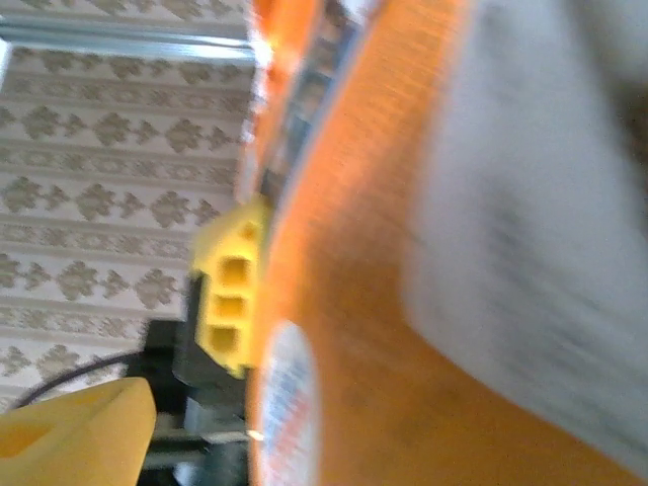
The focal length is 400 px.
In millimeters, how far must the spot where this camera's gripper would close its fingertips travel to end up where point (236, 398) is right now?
59

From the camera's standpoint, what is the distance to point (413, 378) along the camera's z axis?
0.060m

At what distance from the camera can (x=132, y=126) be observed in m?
0.728

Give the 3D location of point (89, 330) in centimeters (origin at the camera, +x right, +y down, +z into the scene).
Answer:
(-39.5, 14.6, 65.2)

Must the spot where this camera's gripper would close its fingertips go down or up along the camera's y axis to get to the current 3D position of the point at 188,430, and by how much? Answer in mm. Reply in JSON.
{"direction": "down", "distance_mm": 32}

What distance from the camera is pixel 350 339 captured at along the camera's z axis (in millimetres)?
75

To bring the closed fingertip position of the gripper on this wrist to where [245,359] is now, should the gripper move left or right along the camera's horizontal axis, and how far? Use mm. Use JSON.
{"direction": "left", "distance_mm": 30}

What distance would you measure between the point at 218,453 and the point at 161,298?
0.566 metres

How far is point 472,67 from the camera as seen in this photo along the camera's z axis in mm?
61

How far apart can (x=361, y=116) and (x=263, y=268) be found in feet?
0.227

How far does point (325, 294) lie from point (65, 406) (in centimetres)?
5.5

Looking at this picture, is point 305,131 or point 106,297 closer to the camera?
point 305,131

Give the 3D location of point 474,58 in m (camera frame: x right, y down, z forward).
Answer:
(0.023, -0.029, 0.061)

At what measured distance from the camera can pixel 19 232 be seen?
0.682m

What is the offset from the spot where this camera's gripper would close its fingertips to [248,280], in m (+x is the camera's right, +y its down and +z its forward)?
(-0.029, -0.022, 0.049)

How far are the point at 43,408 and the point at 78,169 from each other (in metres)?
0.765

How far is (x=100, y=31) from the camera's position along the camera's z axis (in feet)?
2.375

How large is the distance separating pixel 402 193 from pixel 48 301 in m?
0.772

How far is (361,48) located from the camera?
0.092m

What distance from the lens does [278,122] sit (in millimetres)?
157

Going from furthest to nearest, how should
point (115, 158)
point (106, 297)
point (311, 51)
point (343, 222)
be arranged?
point (115, 158)
point (106, 297)
point (311, 51)
point (343, 222)

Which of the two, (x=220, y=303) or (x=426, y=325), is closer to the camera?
(x=426, y=325)

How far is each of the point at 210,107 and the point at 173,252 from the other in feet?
0.915

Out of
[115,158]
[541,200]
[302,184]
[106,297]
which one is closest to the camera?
[541,200]

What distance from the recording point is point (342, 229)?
84 millimetres

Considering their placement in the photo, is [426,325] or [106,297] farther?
[106,297]

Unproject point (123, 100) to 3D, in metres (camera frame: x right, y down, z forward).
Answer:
(-0.384, -0.267, 0.738)
